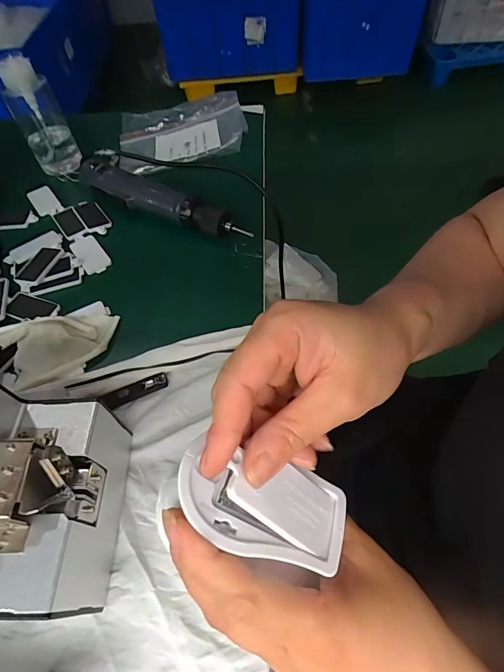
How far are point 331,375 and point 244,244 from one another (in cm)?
30.9

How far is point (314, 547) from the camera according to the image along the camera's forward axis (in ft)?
0.600

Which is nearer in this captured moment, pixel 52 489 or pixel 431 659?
pixel 431 659

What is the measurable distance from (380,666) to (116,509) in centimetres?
20.9

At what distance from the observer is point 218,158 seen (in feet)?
1.793

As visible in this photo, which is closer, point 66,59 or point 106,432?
point 106,432

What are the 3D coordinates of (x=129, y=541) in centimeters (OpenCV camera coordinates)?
(-9.3, 15.6, 28.5)

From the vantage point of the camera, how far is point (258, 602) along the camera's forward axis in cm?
15.9

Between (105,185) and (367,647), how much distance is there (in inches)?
20.81

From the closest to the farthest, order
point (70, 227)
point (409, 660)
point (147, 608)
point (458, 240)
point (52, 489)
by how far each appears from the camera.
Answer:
1. point (409, 660)
2. point (52, 489)
3. point (147, 608)
4. point (458, 240)
5. point (70, 227)

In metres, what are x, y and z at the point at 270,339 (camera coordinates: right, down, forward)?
(0.008, 0.002, 0.173)

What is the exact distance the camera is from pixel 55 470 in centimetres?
23.5

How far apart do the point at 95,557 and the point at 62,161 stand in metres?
0.552

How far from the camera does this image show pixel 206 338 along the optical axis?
37.2 centimetres

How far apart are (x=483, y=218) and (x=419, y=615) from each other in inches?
11.32

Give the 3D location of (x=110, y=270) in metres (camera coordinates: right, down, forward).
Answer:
(-0.170, -0.078, 0.449)

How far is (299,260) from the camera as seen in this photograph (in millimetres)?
892

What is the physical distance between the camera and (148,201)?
18.64 inches

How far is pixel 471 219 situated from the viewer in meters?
0.319

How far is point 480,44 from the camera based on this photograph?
79.12 inches

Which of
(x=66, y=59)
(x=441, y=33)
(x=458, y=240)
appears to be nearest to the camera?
(x=458, y=240)

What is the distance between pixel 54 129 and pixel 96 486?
1.713 feet

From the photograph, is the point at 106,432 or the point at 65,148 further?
the point at 65,148
